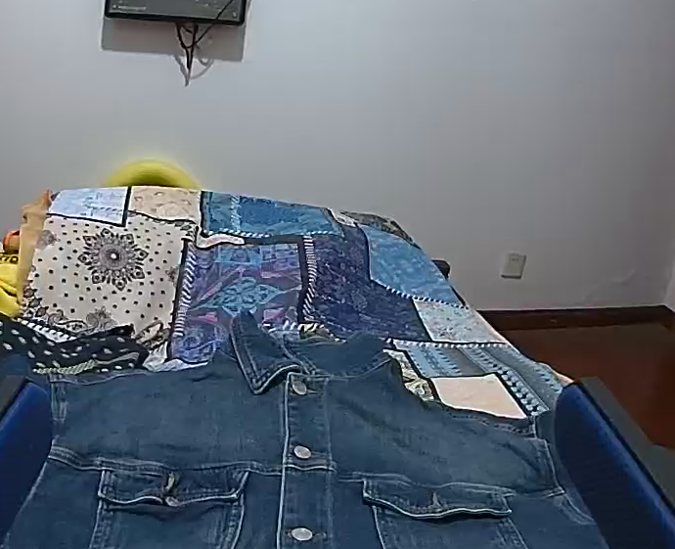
- depth to pixel x=157, y=416: 55 cm
- depth to pixel x=152, y=490: 46 cm
- depth to pixel x=179, y=357: 75 cm
- depth to pixel x=188, y=158: 171 cm
